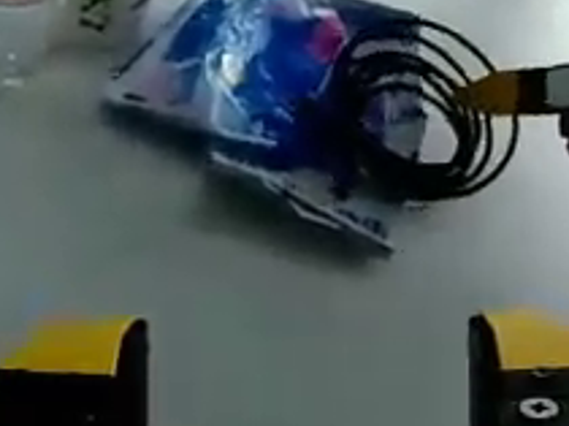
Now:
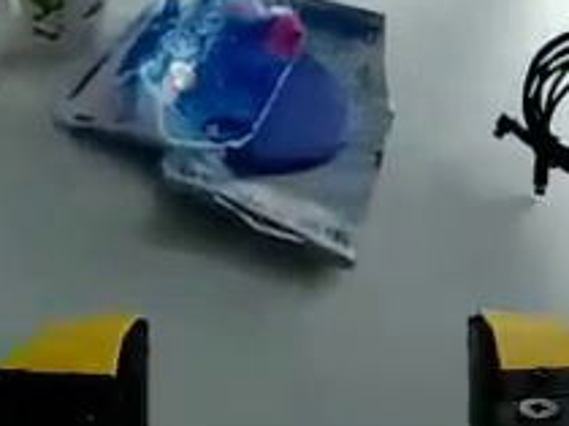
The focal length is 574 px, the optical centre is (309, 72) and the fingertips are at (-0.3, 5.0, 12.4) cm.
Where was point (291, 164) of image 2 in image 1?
[331, 157]
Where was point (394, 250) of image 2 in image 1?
[426, 243]
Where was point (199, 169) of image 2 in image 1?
[246, 157]
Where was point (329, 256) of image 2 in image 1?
[368, 244]
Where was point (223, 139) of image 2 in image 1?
[269, 135]
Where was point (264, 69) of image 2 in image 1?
[308, 68]
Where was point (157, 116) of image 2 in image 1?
[211, 102]
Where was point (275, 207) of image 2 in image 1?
[315, 196]
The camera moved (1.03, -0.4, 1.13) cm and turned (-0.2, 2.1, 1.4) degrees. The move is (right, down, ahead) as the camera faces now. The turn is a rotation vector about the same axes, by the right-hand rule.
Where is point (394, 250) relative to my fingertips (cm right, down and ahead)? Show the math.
Same point in image 1: (426, 243)
Lens distortion: too large to triangulate
Depth ≈ 28.7 cm
Right of the camera ≈ 4.4 cm
Down from the camera ≈ 9.3 cm
From the fingertips = (right, down, depth) - fingertips = (4.4, 9.3, 28.7) - (-0.3, 5.0, 12.4) = (4.7, 4.3, 16.3) cm
Would closing now pinch that exact spot? no
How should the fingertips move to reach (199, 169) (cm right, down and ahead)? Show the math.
Same point in image 1: (246, 157)
Lens distortion: too large to triangulate
Depth ≈ 26.5 cm
Right of the camera ≈ -5.2 cm
Down from the camera ≈ 4.6 cm
From the fingertips = (right, down, depth) - fingertips = (-5.2, 4.6, 26.5) - (-0.3, 5.0, 12.4) = (-4.9, -0.4, 14.1) cm
Would closing now pinch that exact spot? no
